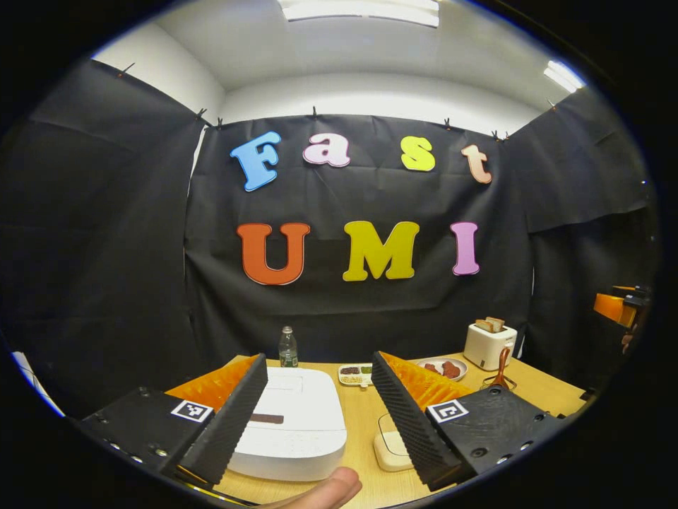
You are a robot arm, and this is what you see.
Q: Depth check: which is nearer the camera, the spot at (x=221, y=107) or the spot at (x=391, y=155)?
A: spot at (x=391, y=155)
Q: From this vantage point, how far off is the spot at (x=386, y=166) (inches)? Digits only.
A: 37.9
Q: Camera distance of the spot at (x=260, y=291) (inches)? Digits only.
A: 35.9
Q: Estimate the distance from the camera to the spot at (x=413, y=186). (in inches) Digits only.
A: 37.7
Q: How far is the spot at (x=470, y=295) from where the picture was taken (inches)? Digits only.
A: 38.3
